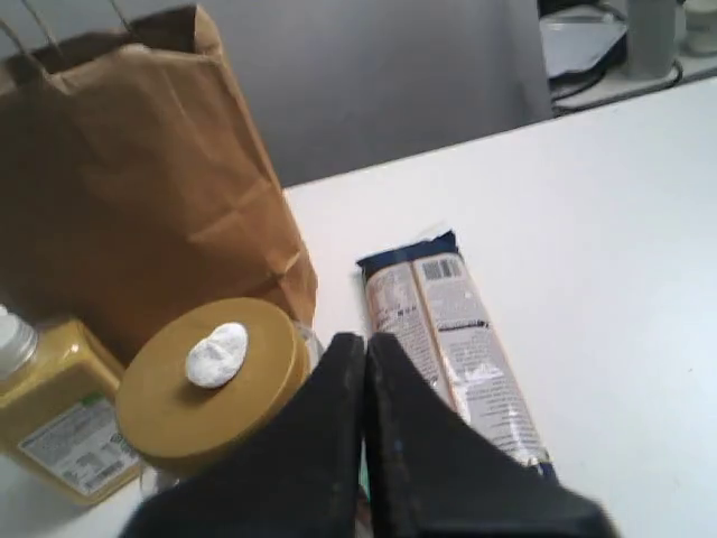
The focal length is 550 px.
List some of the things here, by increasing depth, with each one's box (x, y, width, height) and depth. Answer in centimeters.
1. jar with brown lid: [117, 298, 203, 191]; 24.6 cm
2. yellow bottle: [0, 307, 139, 197]; 35.3 cm
3. brown paper bag: [0, 7, 317, 355]; 37.3 cm

